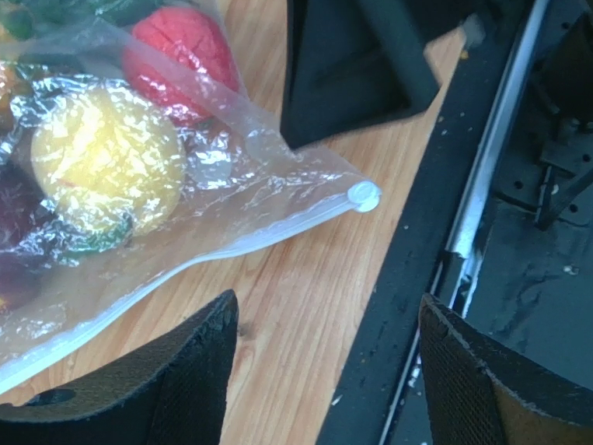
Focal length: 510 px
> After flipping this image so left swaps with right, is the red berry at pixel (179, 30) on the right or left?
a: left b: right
b
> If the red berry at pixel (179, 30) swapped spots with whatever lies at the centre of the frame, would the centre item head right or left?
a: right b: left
b
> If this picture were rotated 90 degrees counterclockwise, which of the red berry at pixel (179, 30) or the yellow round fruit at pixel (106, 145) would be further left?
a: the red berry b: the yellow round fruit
a
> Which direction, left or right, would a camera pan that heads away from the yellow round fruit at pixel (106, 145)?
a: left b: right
b
